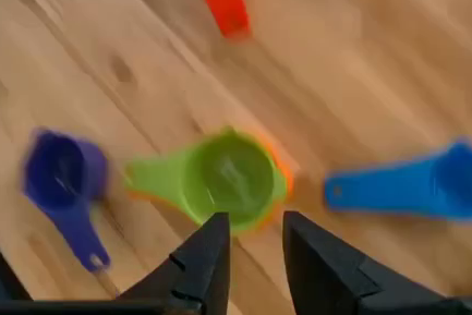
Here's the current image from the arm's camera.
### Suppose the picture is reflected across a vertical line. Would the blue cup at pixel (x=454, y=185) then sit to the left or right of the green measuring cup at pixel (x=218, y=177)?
Left

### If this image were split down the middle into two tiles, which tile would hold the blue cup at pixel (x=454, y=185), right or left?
Right

